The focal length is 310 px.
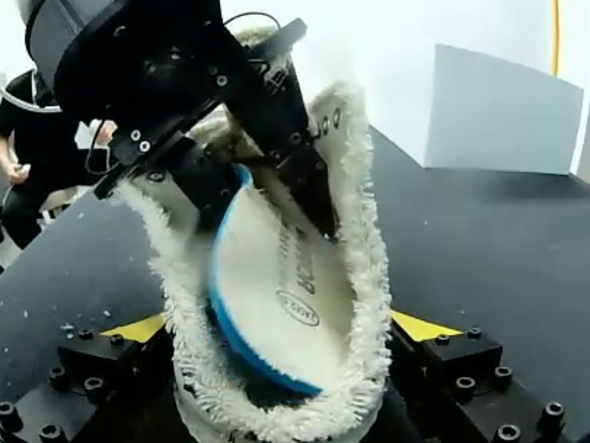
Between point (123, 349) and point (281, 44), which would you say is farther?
point (281, 44)

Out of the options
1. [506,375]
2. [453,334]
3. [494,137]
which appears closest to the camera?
[506,375]

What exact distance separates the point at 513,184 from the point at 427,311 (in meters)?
0.257

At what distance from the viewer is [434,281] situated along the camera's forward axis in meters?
0.162

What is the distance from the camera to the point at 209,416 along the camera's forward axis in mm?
67

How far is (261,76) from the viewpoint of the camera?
129mm

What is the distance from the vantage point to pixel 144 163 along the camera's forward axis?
0.431 ft

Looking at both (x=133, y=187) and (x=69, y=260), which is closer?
(x=133, y=187)

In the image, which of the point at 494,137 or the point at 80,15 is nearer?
the point at 80,15

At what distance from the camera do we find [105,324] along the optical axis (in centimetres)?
12.8

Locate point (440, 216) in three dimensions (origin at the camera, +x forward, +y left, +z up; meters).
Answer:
(0.229, -0.118, 0.003)

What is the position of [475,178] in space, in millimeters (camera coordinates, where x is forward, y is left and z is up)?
(302, -204, 46)

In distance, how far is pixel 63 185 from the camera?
114.3cm

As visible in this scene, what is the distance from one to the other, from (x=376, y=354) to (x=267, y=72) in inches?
4.83

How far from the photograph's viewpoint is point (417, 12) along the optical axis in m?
1.051

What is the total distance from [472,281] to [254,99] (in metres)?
0.157

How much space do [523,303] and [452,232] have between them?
0.082m

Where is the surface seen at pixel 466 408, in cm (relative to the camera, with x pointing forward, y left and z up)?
(5.3, -4.0, -4.3)

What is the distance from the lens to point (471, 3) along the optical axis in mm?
971

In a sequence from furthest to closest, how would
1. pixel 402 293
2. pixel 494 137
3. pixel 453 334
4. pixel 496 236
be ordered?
pixel 494 137 > pixel 496 236 > pixel 402 293 > pixel 453 334

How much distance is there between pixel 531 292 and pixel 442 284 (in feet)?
0.209

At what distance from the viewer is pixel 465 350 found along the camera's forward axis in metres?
0.068

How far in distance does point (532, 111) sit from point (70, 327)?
1.616 feet
